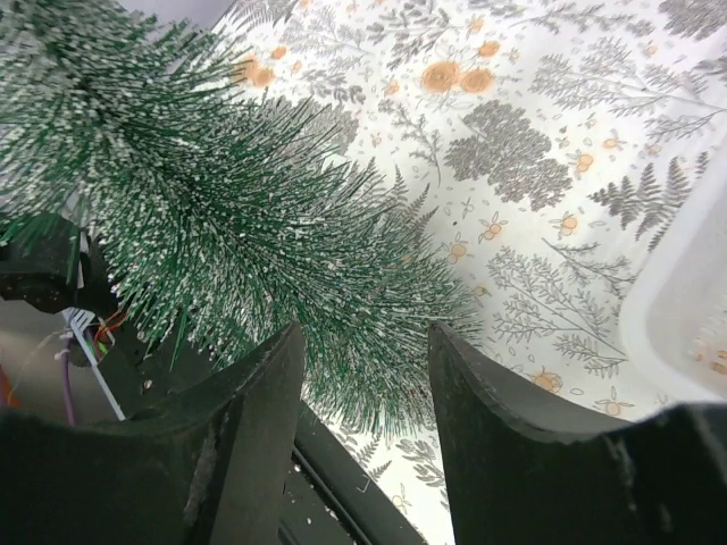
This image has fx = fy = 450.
Prompt: the white basket at pixel (693,320) less than 100 mm from the end effector fingertips
A. No
B. Yes
Response: A. No

Prompt: The floral cloth at pixel (557,124): left or right of the hand?
A. left
B. right
Response: B. right

Prompt: Sideways move to line up with the tree at pixel (223,209), please.
A. right: 53 mm
B. left: 53 mm
Response: B. left: 53 mm

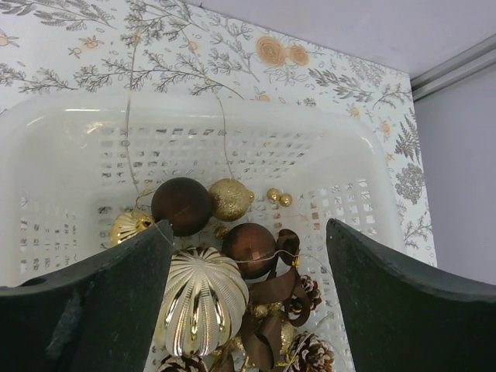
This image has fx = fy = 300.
Prompt: the gold bauble at pixel (229,195) less than 160 mm from the end effector fingertips
A. No
B. Yes
Response: B. Yes

Prompt: The white basket at pixel (67,184): left or right of the hand?
A. right
B. left
Response: B. left

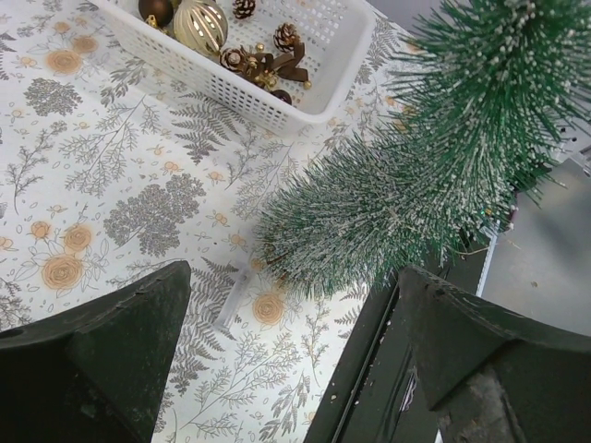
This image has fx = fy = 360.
Prompt: the tree at pixel (501,71) less than 150 mm from the end effector fingertips
A. No
B. Yes
Response: B. Yes

